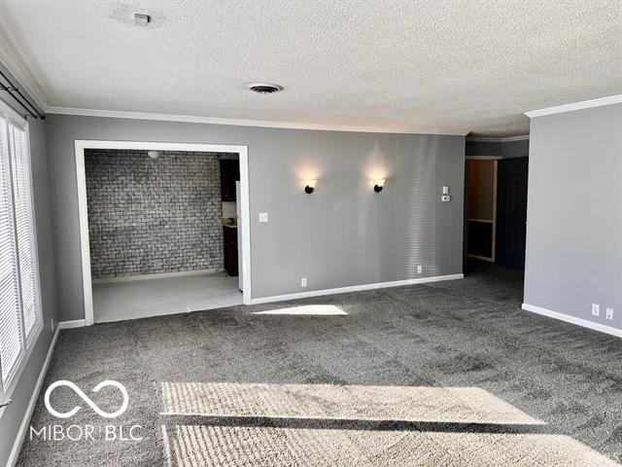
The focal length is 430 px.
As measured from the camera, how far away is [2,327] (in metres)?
2.46

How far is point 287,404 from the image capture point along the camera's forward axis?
9.98 feet

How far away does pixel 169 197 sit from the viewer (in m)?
7.55

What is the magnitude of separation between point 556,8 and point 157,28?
205 cm

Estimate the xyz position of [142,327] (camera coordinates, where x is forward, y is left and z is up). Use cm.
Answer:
(479, 190, -106)

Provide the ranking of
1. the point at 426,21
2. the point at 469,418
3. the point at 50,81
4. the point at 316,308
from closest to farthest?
the point at 426,21, the point at 469,418, the point at 50,81, the point at 316,308

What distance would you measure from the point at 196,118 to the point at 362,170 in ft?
8.00

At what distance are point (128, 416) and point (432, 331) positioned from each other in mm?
3042

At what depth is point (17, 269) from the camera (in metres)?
2.86

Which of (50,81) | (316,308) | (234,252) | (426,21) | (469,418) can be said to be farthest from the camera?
(234,252)

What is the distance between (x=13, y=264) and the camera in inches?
110

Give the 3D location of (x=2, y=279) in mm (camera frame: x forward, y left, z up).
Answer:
(2529, 1833, -274)

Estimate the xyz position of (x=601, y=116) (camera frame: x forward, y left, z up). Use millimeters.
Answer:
(4375, -2981, 1203)

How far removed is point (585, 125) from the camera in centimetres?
452

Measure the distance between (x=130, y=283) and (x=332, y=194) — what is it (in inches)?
148

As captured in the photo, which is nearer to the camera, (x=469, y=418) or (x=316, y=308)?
(x=469, y=418)

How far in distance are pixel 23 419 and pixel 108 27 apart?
2.44 meters

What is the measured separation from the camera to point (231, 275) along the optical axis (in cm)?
756

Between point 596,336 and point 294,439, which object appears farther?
point 596,336

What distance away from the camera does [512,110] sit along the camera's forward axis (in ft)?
16.1

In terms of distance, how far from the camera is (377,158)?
20.7 ft

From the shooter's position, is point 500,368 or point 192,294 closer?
point 500,368

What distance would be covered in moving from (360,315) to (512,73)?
3.04 metres
